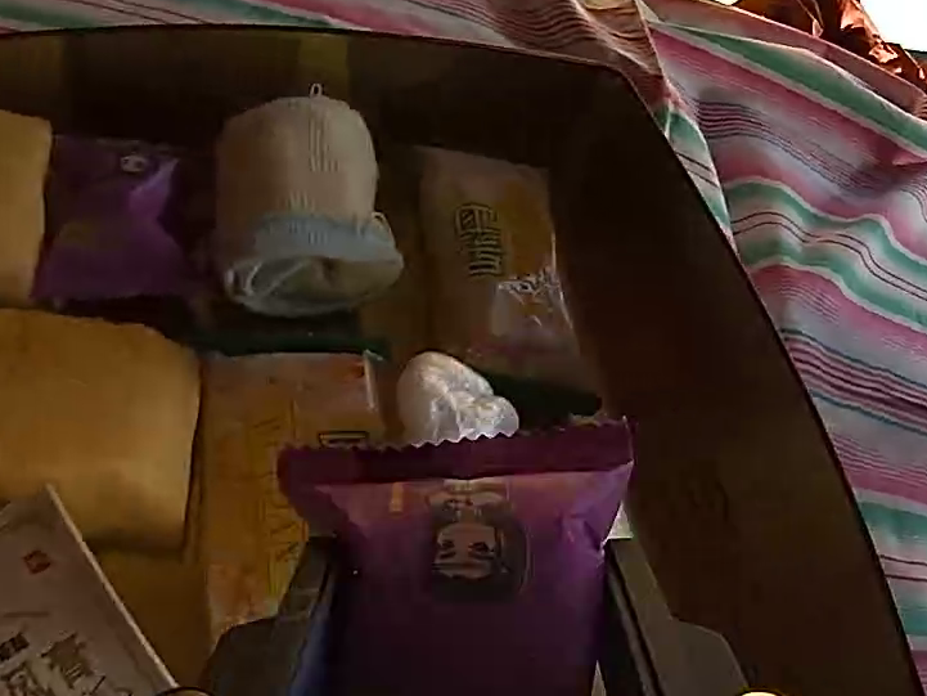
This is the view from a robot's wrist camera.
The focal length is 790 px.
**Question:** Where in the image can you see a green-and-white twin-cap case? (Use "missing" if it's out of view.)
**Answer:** missing

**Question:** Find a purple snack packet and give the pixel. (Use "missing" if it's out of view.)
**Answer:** (468, 597)

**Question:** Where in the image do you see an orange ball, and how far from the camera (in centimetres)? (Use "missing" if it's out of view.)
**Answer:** missing

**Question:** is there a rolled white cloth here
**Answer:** yes

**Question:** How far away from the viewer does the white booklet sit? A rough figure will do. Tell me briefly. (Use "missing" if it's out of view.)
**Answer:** It's 12 centimetres away.

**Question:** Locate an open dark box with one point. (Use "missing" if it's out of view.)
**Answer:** (732, 378)

